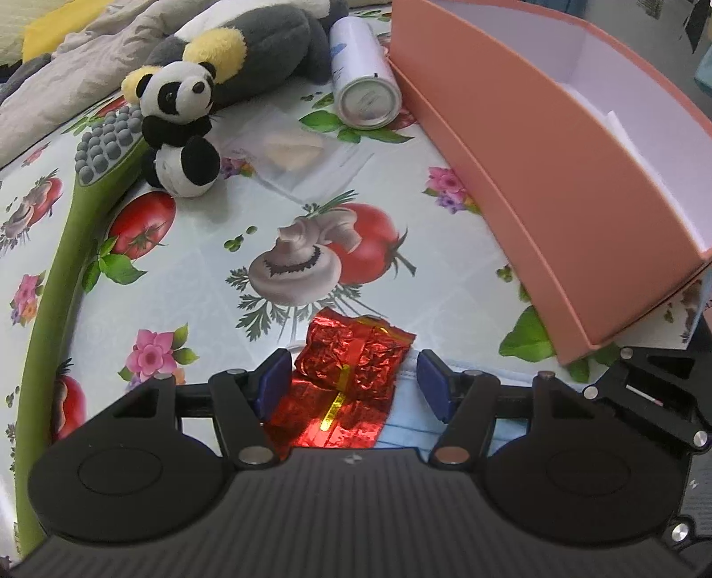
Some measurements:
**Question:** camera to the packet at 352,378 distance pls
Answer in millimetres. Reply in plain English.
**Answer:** From the viewpoint of this photo, the packet at 352,378 is 149 millimetres away.

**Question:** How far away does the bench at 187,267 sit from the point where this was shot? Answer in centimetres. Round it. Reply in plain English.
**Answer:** The bench at 187,267 lies at roughly 21 centimetres from the camera.

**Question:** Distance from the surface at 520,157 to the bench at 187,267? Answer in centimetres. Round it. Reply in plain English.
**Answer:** The Euclidean distance from the bench at 187,267 to the surface at 520,157 measures 23 centimetres.

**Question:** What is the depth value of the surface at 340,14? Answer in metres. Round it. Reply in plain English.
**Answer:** The distance between the lens and the surface at 340,14 is 0.33 metres.

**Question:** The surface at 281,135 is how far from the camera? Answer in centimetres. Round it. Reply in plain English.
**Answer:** The camera is separated from the surface at 281,135 by 26 centimetres.

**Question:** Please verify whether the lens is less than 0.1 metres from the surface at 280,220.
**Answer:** no

